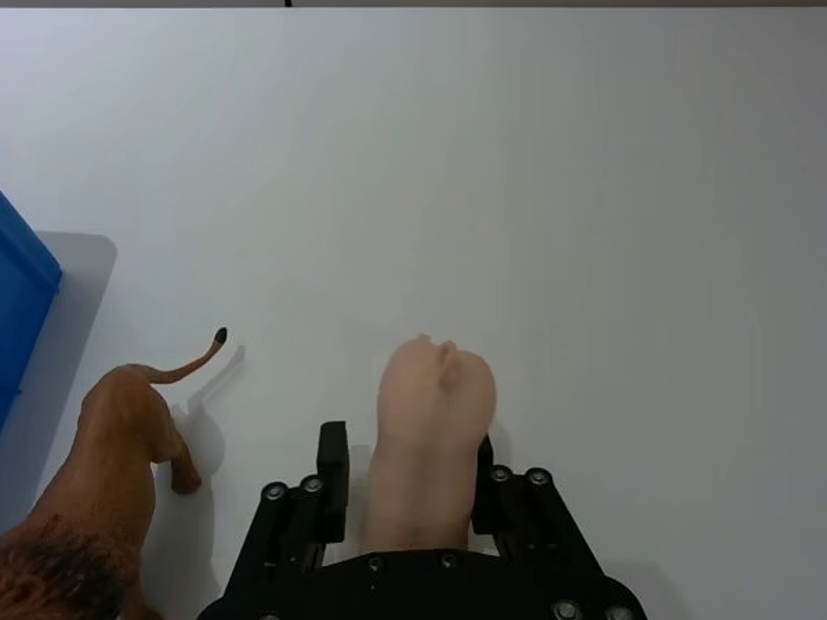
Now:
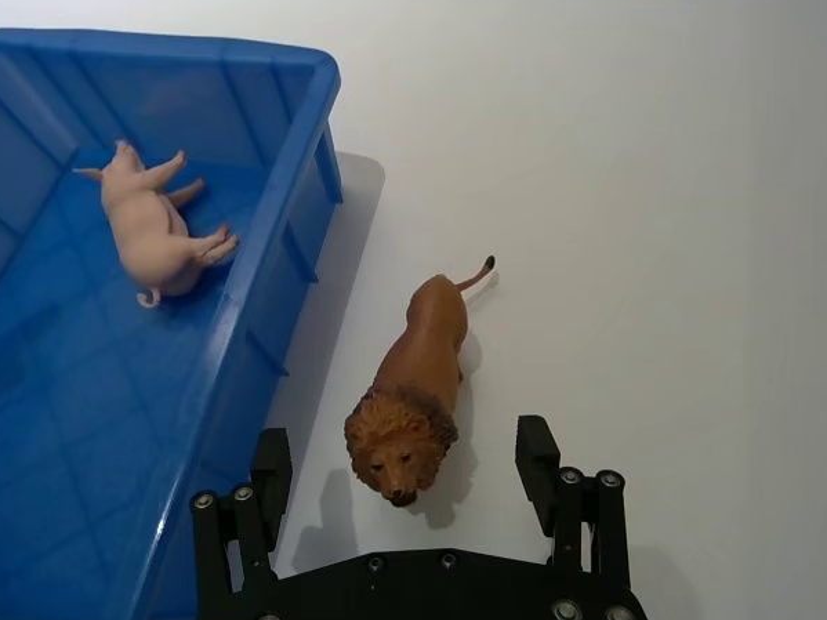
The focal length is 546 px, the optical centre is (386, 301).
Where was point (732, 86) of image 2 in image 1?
[483, 115]
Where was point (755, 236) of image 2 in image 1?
[515, 262]
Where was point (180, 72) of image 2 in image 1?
out of view
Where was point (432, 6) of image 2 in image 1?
[180, 65]
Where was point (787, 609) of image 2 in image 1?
out of view
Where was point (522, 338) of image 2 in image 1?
[271, 419]
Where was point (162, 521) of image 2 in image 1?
out of view
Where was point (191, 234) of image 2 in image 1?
out of view
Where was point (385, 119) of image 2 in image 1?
[122, 189]
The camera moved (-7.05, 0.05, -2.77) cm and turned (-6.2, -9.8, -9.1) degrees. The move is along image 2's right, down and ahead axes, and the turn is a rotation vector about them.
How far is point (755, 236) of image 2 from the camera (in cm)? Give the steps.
Match in image 1: (515, 262)
Lens distortion: small
Without the rotation = (515, 262) rotated by (6.2, 9.8, 9.1) degrees = (631, 228)
Parallax in x = 631 - 755 = -124 px
Pixels from centre = 631 - 386 = 245 px
Depth = (focal length · move right - pixels from centre · move ahead) / parallax = (546 · (-7.05) - 245 · (-2.77)) / (-124) = (-3849.3 - (-678.65)) / (-124) = -3170.65 / (-124) = 25.6 cm
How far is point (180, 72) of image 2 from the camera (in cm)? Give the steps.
Match in image 1: out of view, so can't triangulate
Estimated depth ≈ 23.9 cm
